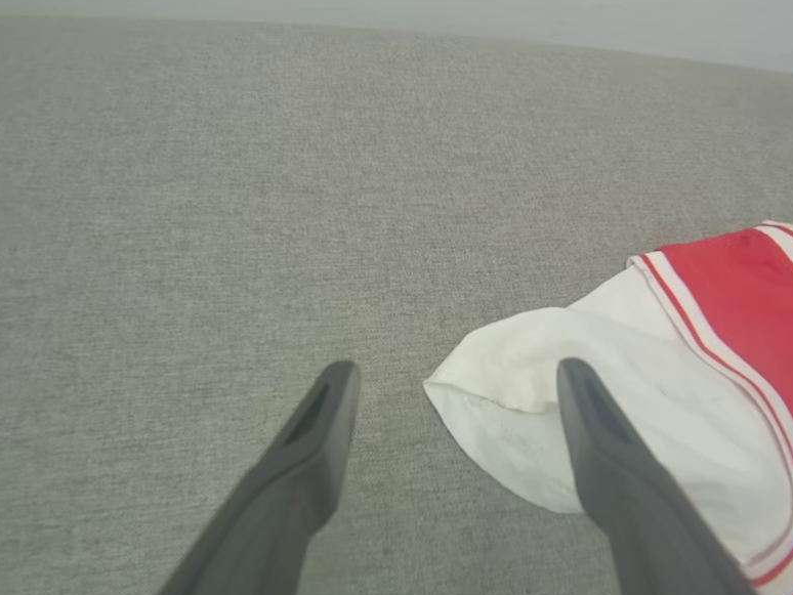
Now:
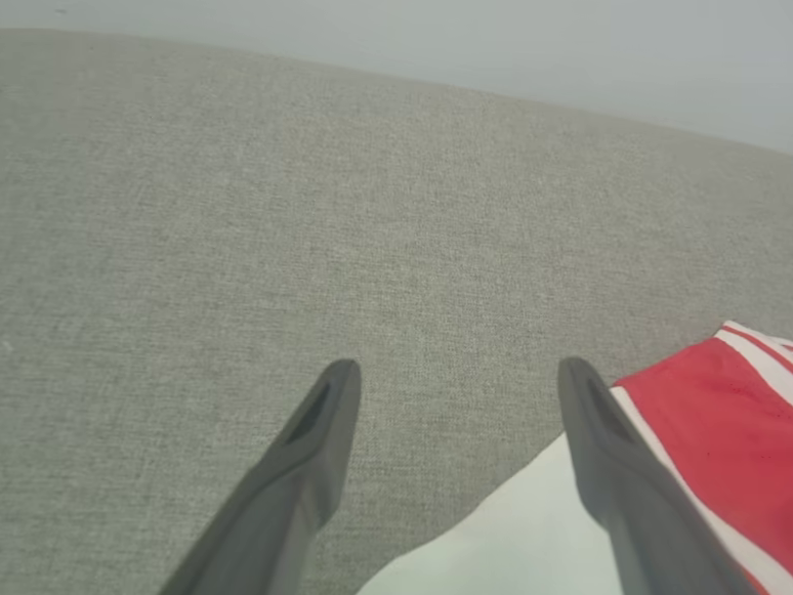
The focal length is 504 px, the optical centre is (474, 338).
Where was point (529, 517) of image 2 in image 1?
hidden
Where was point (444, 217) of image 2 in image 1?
[228, 170]
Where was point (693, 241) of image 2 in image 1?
[514, 160]
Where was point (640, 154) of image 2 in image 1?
[469, 73]
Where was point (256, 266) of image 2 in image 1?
[7, 253]
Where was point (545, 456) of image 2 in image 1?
hidden
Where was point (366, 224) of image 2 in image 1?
[137, 190]
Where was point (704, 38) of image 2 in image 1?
out of view
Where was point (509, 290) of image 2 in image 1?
[296, 238]
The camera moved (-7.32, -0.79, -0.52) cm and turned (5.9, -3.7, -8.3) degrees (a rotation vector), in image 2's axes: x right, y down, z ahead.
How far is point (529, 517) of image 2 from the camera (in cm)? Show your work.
In image 1: hidden, so can't triangulate
Estimated depth ≈ 17.0 cm
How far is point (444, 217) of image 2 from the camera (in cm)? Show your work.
In image 1: (228, 170)
Lens distortion: small
With the camera's turn undone = (228, 170) rotated by (-5.9, 3.7, 8.3) degrees = (295, 200)
Parallax in x = 295 - 444 = -149 px
Pixels from centre = 295 - 474 = -179 px
Depth = (focal length * move right - pixels from centre * move ahead) / parallax = (504 * (-7.32) - (-179) * (-0.52)) / (-149) = (-3689.28 - 93.08) / (-149) = -3782.36 / (-149) = 25.4 cm
